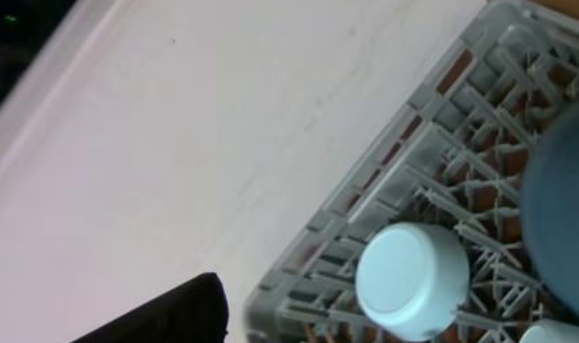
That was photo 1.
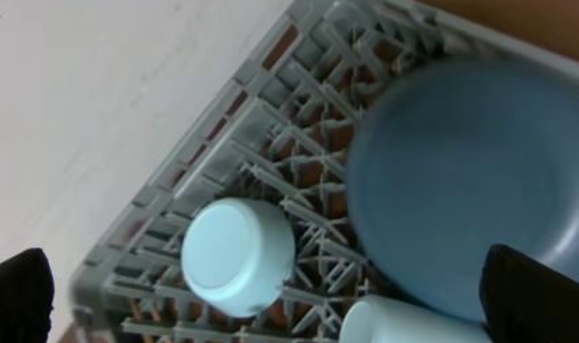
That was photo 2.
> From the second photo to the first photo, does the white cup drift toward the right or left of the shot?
Right.
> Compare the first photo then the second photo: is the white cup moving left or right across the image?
Left.
